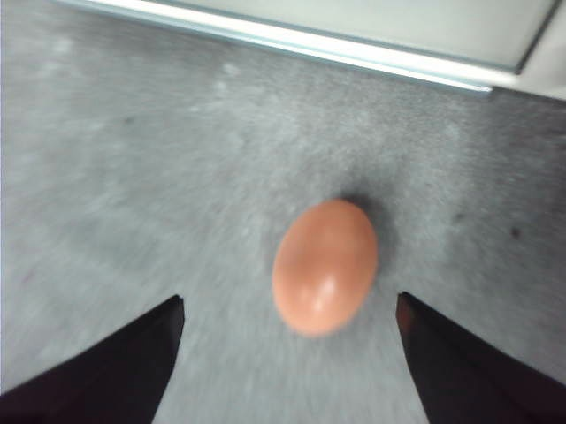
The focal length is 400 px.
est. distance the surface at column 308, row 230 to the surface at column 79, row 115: 0.17 m
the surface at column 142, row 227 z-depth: 0.22 m
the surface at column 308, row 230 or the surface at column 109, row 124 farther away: the surface at column 109, row 124
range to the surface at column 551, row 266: 0.17 m
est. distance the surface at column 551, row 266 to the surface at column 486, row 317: 0.04 m
